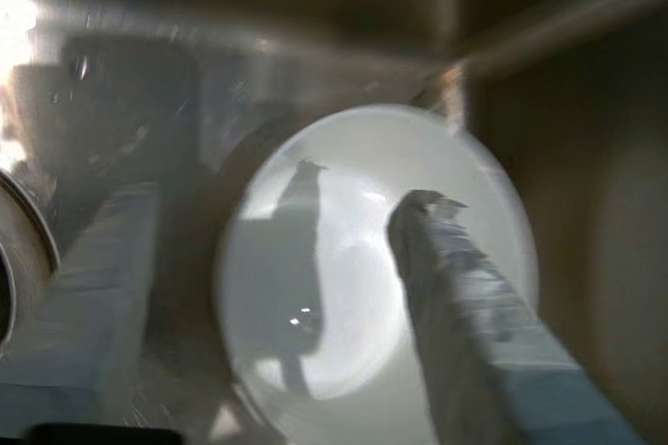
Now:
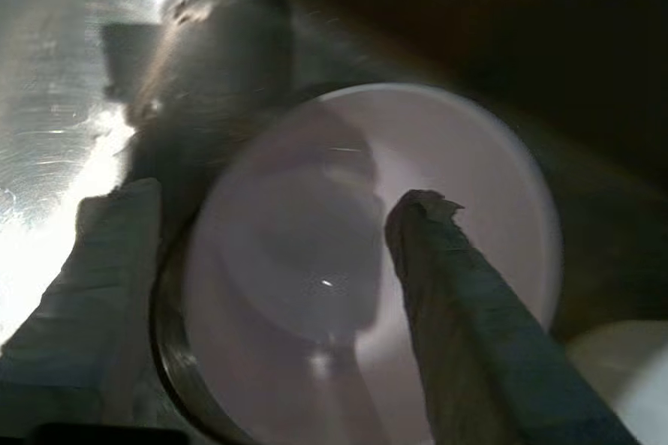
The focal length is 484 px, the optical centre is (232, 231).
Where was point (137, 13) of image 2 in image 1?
out of view
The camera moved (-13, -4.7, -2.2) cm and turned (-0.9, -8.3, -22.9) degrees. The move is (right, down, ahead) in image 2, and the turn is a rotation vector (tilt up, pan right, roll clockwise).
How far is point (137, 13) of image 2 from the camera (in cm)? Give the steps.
Same point in image 1: out of view, so can't triangulate
Depth by eye: about 16.1 cm
